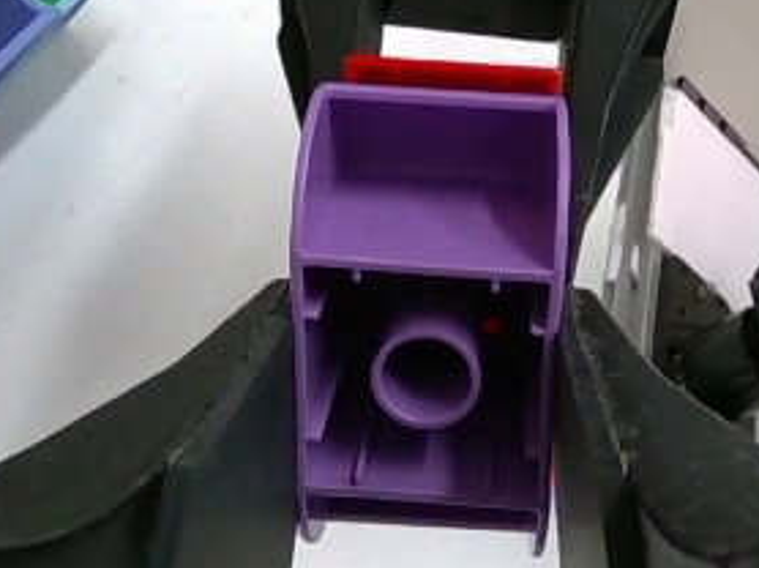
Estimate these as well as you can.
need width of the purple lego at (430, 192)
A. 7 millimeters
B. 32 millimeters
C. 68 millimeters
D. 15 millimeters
B. 32 millimeters
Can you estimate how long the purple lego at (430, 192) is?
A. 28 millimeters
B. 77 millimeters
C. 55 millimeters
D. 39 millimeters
C. 55 millimeters
